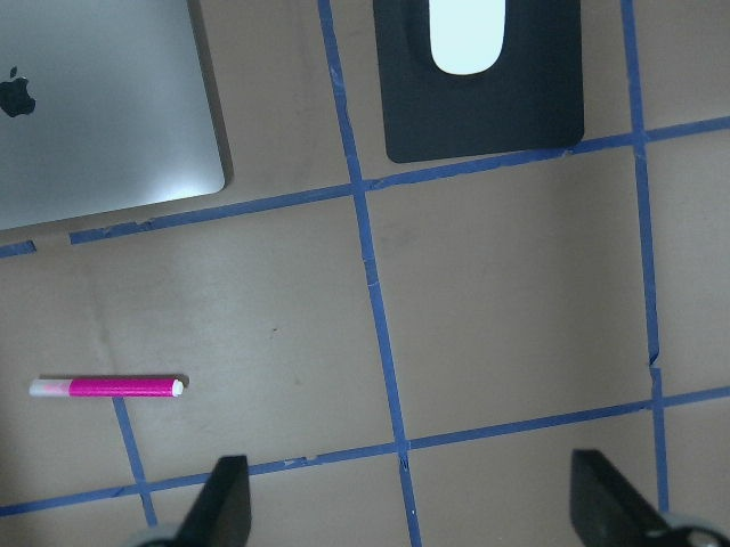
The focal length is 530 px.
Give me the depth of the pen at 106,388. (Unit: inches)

around 18.4 in

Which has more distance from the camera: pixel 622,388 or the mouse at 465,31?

pixel 622,388

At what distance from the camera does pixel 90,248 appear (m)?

around 0.456 m

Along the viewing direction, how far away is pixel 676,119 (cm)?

around 43.9 cm

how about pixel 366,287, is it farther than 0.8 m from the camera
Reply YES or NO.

NO

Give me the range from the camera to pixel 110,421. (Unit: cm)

around 48.6 cm

